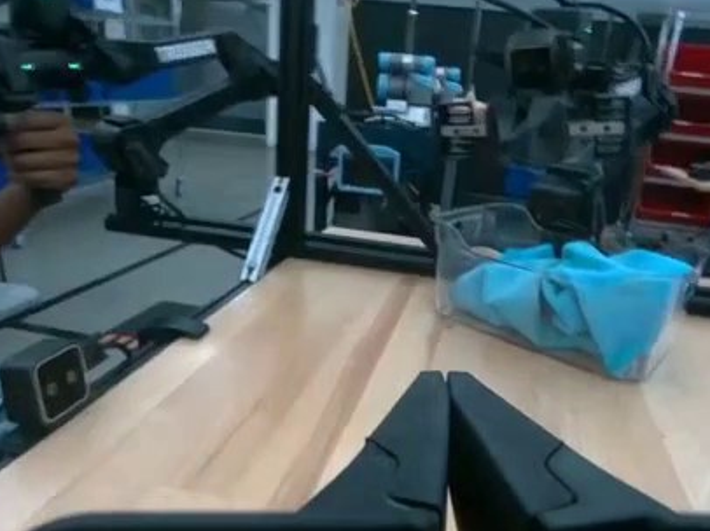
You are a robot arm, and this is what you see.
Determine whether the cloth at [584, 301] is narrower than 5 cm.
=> No
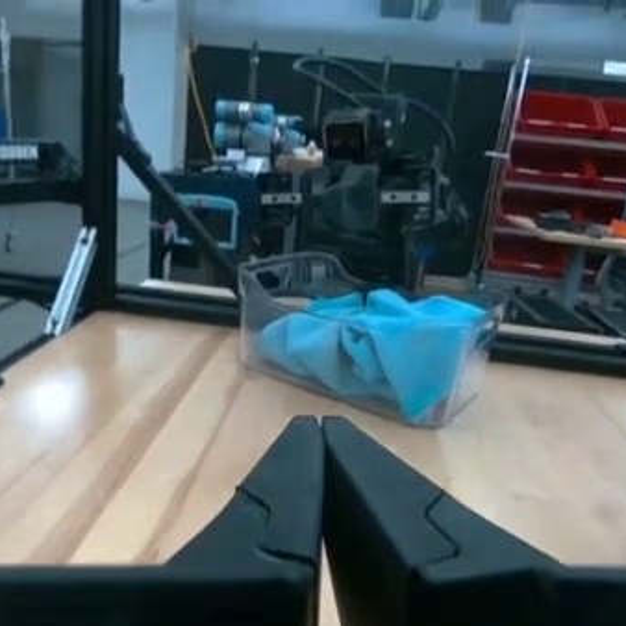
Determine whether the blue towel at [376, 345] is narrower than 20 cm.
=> Yes
